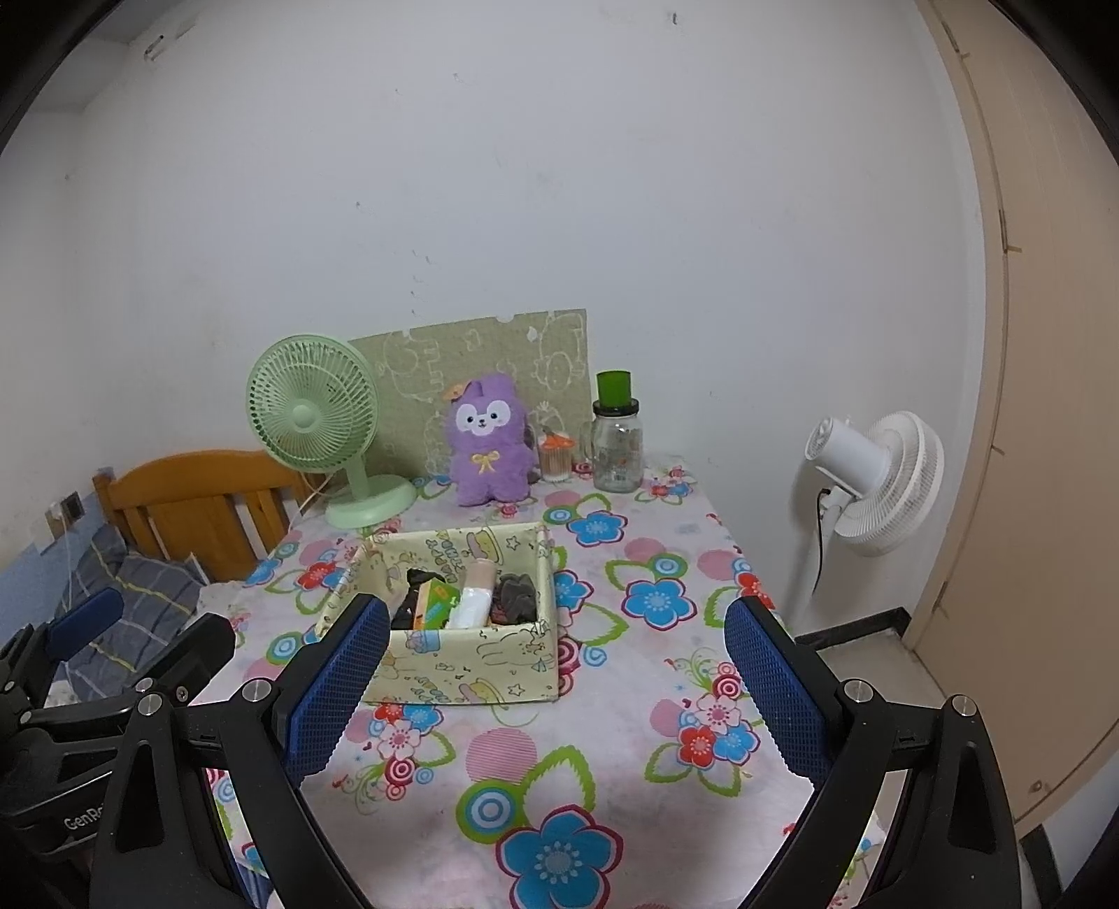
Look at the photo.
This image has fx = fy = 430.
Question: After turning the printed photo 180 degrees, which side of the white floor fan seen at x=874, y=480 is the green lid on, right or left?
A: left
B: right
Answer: B

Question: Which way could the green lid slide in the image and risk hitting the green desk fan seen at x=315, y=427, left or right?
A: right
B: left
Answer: B

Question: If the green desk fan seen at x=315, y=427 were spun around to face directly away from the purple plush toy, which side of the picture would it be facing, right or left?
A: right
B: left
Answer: B

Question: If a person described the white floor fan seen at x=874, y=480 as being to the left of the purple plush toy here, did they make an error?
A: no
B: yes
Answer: B

